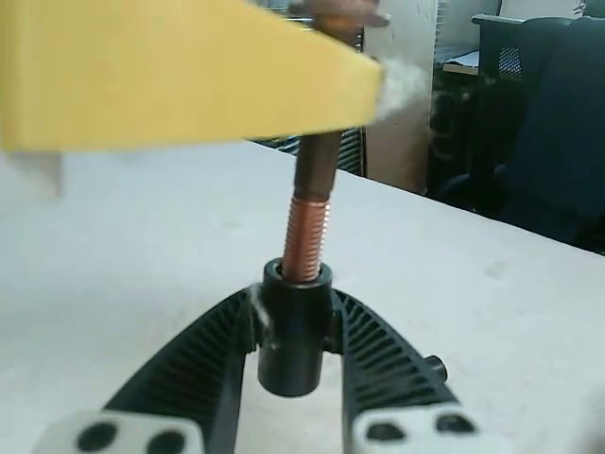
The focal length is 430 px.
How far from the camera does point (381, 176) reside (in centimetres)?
128.3

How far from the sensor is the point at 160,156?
597mm

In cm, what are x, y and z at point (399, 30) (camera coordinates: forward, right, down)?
(113.1, 23.1, -51.9)

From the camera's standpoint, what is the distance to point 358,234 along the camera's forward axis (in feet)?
1.387

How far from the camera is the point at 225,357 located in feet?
0.313

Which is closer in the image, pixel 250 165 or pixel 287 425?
pixel 287 425

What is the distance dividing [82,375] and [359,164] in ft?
3.315

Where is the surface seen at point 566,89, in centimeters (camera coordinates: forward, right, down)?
(41.8, 24.9, -13.5)

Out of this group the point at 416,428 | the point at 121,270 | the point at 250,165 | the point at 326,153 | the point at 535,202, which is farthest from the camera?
the point at 250,165

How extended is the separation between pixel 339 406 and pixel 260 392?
0.156ft

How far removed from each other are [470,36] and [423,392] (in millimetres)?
1662

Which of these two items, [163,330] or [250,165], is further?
[250,165]

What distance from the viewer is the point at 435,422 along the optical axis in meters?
0.076

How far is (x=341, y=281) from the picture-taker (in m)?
0.354

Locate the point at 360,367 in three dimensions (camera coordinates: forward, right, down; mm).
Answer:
(95, 11, 31)

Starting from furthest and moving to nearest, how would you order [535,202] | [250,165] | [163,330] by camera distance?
[250,165]
[535,202]
[163,330]

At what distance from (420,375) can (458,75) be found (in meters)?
1.475

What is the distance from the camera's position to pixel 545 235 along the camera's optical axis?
45.9cm

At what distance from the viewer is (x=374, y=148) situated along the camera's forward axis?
1207 millimetres

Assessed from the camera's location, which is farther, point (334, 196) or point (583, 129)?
point (334, 196)

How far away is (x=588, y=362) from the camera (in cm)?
28.4

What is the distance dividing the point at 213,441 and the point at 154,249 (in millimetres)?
338

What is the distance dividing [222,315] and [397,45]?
117.7 cm
